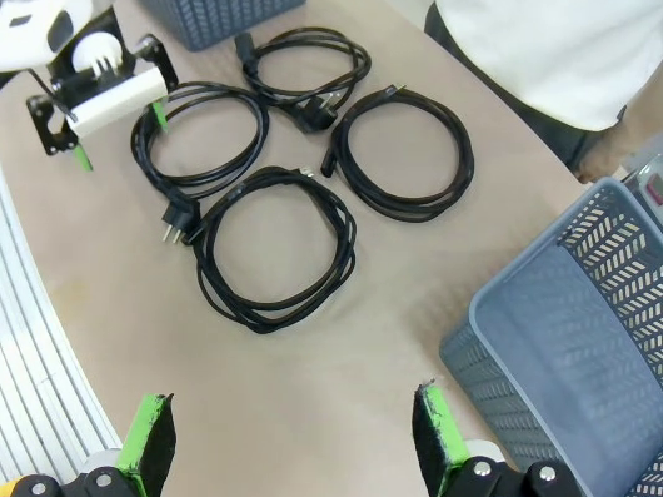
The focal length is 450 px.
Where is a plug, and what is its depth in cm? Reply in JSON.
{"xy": [183, 213], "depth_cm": 44.3}
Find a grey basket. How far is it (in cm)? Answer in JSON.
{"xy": [567, 353], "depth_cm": 40.8}
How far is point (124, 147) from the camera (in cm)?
52.0
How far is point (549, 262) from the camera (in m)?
0.443
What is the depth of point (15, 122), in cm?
55.2
